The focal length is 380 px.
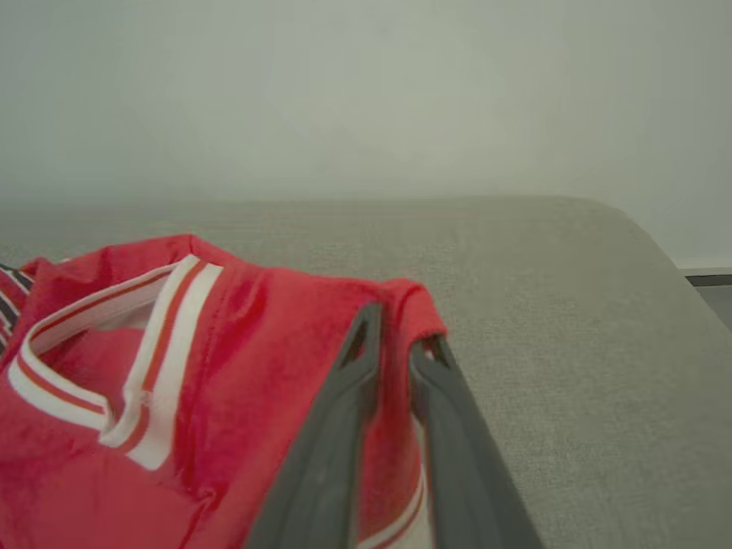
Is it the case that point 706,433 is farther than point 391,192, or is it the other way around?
point 391,192

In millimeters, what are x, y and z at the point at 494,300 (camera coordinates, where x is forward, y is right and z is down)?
(276, 98, 20)

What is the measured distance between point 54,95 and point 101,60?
0.083 metres

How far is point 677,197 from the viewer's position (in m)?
0.565

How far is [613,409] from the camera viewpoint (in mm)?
207

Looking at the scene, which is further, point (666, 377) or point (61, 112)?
point (61, 112)

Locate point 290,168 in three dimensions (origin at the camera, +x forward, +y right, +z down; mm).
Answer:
(553, -105, -148)

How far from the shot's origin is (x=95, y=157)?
1.783 feet

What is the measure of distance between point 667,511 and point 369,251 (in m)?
0.268

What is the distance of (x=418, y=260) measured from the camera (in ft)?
1.042

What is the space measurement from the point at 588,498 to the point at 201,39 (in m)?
0.557

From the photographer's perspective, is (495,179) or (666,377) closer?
(666,377)

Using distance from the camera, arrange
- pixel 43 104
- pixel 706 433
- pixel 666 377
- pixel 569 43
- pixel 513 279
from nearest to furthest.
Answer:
pixel 706 433, pixel 666 377, pixel 513 279, pixel 569 43, pixel 43 104

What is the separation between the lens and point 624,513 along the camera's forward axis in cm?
16.8

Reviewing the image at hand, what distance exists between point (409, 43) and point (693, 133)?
43.1 cm

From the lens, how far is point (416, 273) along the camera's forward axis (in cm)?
30.3

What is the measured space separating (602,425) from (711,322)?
14.4 cm

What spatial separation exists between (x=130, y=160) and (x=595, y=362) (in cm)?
60.5

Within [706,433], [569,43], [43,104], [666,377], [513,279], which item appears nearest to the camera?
[706,433]

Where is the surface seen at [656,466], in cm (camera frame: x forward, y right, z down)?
(18.3, 16.3, 10.7)

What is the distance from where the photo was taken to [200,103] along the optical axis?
498 mm

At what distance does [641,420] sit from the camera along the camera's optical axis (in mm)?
201

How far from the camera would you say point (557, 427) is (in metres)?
0.202
